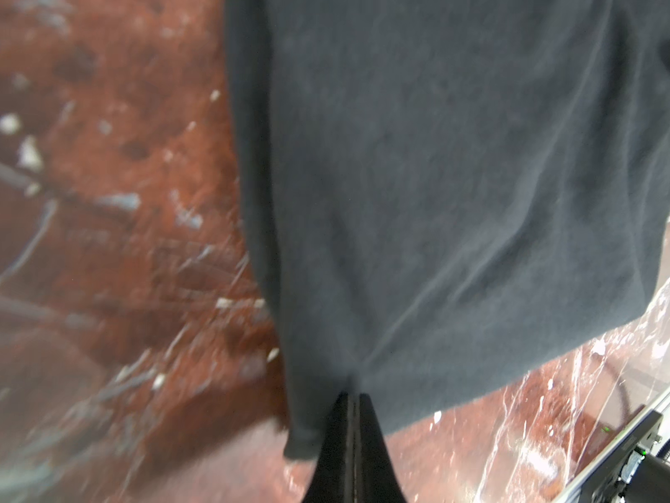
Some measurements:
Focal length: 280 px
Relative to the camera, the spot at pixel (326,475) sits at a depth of 2.5 in.
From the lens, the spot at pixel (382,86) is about 2.9 in away.
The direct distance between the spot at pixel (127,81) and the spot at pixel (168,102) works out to 0.3 in.
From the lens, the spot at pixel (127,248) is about 2.8 in away.
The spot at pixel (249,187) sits 3.1 in from the camera.
